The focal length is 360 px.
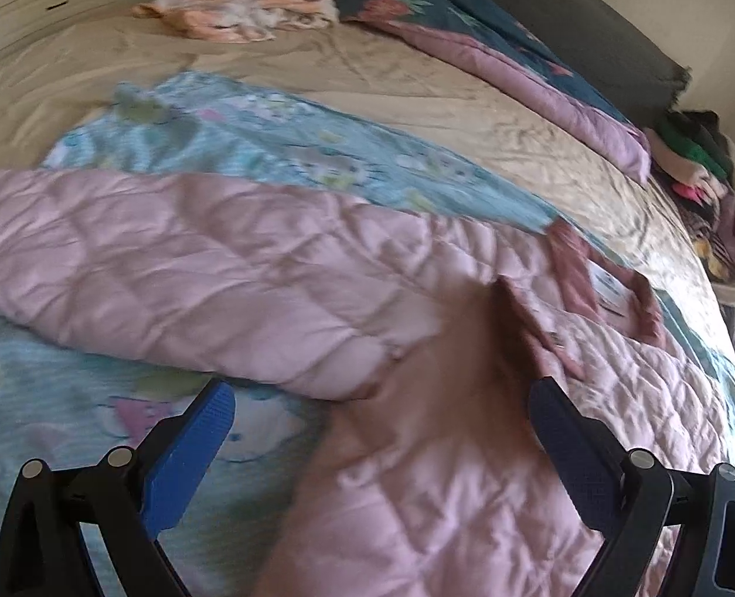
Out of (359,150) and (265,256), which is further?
(359,150)

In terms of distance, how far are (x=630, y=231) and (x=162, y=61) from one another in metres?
0.975

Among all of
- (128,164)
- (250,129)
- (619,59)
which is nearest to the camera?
(128,164)

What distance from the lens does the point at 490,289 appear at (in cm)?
29.0

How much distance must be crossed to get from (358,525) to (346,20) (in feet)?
3.903

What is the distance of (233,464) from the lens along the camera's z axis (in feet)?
0.579

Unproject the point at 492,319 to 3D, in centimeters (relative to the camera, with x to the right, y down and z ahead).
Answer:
(9.7, 1.7, 27.2)

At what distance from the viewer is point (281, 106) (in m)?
0.418

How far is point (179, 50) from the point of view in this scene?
464mm

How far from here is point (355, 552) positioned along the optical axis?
144 mm

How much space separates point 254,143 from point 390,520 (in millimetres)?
358

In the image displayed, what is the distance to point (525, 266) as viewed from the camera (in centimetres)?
33.7

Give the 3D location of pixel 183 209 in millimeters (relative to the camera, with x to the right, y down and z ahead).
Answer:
(-142, -67, 246)

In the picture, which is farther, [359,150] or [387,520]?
[359,150]

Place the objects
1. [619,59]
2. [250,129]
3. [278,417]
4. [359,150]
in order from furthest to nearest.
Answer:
[619,59]
[359,150]
[250,129]
[278,417]

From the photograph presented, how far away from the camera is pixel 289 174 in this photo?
337 mm

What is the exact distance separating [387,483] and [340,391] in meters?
0.061

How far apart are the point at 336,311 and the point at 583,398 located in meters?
0.189

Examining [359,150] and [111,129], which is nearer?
[111,129]

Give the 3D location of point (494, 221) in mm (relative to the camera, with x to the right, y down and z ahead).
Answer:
(151, -91, 404)

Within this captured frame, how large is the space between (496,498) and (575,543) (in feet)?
0.270

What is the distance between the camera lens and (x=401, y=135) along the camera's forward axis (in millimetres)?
456

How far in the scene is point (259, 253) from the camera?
0.779 ft
